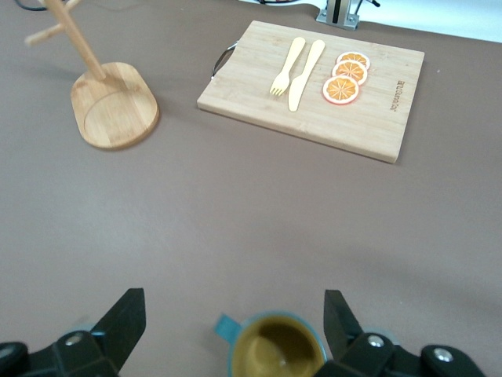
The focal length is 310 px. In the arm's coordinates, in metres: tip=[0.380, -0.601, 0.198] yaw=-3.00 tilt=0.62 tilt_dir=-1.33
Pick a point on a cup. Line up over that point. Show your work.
Cup: pixel (274, 343)
Where the gripper would land: (252, 330)
Gap right in the picture ≈ 0.020 m
Gap up in the picture ≈ -0.010 m
Picture right, in the arm's axes = (cos(yaw), sin(yaw)) = (cos(-3.00), sin(-3.00)) = (-0.990, -0.141)
Picture up, in the arm's axes = (-sin(yaw), cos(yaw)) = (0.141, -0.990)
Move = gap right × picture right + gap up × picture up = 0.020 × (-0.990, -0.141) + (-0.010) × (0.141, -0.990) = (-0.021, 0.007) m
Target = tip + move = (0.380, -0.601) + (-0.021, 0.007) = (0.359, -0.594) m
Distance to move = √((-0.021)² + 0.007²) = 0.022 m
Lined up before moving (within 0.02 m)? 0.022 ≥ 0.02, so no
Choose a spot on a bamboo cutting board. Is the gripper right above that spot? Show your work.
Bamboo cutting board: pixel (366, 127)
Where the gripper would land: (252, 330)
Gap right in the picture ≈ 0.169 m
Gap up in the picture ≈ 0.282 m
Picture right, in the arm's axes = (cos(yaw), sin(yaw)) = (cos(-3.00), sin(-3.00)) = (-0.990, -0.141)
Picture up, in the arm's axes = (-sin(yaw), cos(yaw)) = (0.141, -0.990)
Move = gap right × picture right + gap up × picture up = 0.169 × (-0.990, -0.141) + 0.282 × (0.141, -0.990) = (-0.128, -0.303) m
Target = tip + move = (0.380, -0.601) + (-0.128, -0.303) = (0.252, -0.904) m
Distance to move = √((-0.128)² + (-0.303)²) = 0.329 m
Lined up (within 0.02 m)? 0.329 ≥ 0.02, so no
